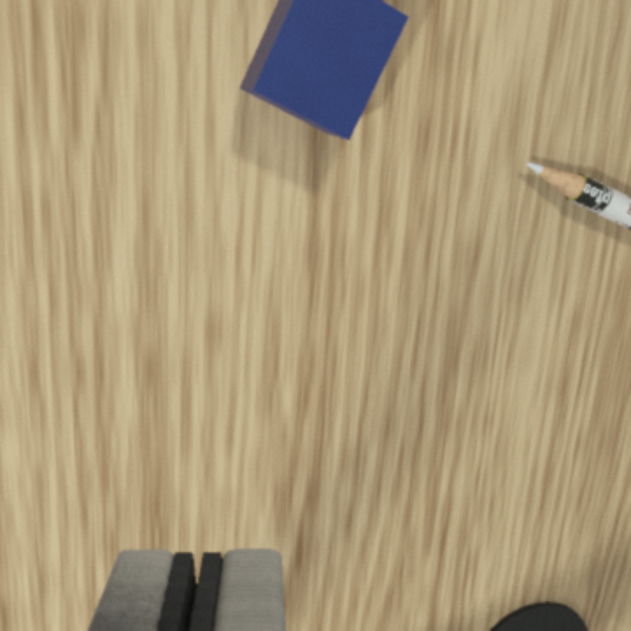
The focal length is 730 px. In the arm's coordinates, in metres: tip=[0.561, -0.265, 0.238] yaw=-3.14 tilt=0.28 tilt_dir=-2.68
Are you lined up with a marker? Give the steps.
Marker: pixel (605, 200)
Spot straight below the gripper: (133, 196)
Gap right in the picture ≈ 0.252 m
Gap up in the picture ≈ -0.013 m
Picture right, in the arm's axes = (cos(yaw), sin(yaw)) = (cos(-3.14), sin(-3.14)) = (-1.000, -0.002)
Picture up, in the arm's axes = (-sin(yaw), cos(yaw)) = (0.002, -1.000)
Move = gap right × picture right + gap up × picture up = 0.252 × (-1.000, -0.002) + (-0.013) × (0.002, -1.000) = (-0.252, 0.012) m
Target = tip + move = (0.561, -0.265) + (-0.252, 0.012) = (0.309, -0.253) m
Length of the move = √((-0.252)² + 0.012²) = 0.252 m
Lined up (within 0.02 m)? 0.252 ≥ 0.02, so no
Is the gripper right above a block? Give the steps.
Block: pixel (323, 60)
Spot straight below the gripper: (133, 196)
Gap right in the picture ≈ 0.085 m
Gap up in the picture ≈ 0.061 m
Picture right, in the arm's axes = (cos(yaw), sin(yaw)) = (cos(-3.14), sin(-3.14)) = (-1.000, -0.002)
Picture up, in the arm's axes = (-sin(yaw), cos(yaw)) = (0.002, -1.000)
Move = gap right × picture right + gap up × picture up = 0.085 × (-1.000, -0.002) + 0.061 × (0.002, -1.000) = (-0.085, -0.061) m
Target = tip + move = (0.561, -0.265) + (-0.085, -0.061) = (0.476, -0.326) m
Length of the move = √((-0.085)² + (-0.061)²) = 0.105 m
Lined up (within 0.02 m)? 0.105 ≥ 0.02, so no
